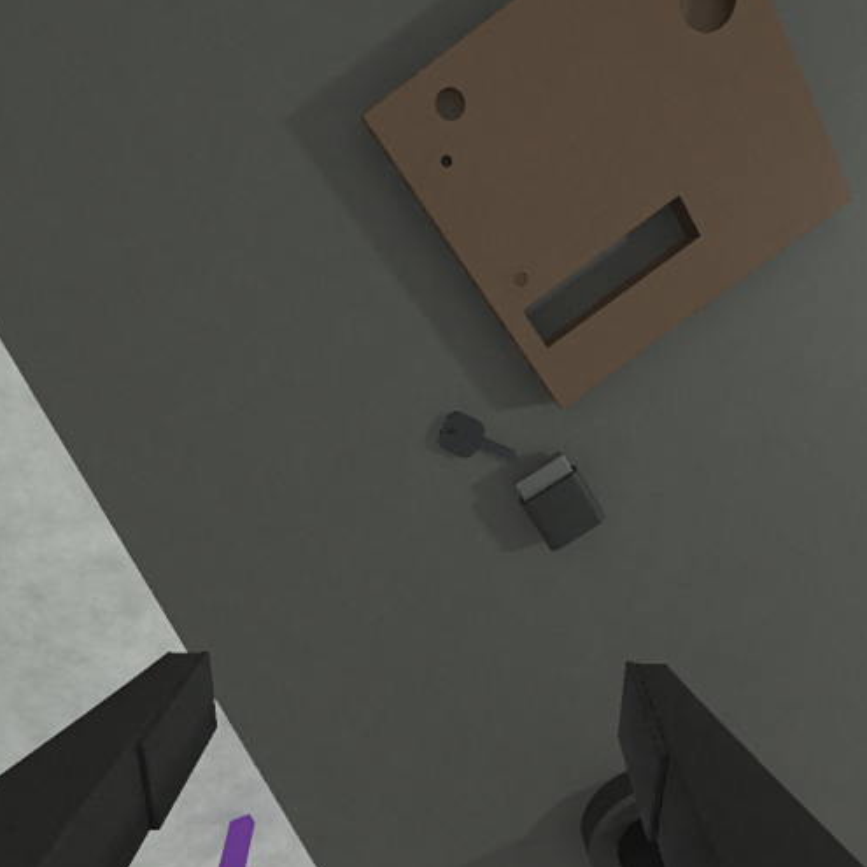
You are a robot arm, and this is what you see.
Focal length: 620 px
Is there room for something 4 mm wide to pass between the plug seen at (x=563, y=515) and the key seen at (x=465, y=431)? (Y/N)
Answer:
Y
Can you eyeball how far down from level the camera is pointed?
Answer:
Approximately 72°
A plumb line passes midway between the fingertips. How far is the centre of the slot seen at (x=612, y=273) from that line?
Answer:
Approximately 128 mm
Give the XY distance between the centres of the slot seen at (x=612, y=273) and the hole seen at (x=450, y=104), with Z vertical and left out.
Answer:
Approximately 103 mm
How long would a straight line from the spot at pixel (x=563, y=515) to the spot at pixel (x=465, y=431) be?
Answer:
Approximately 70 mm
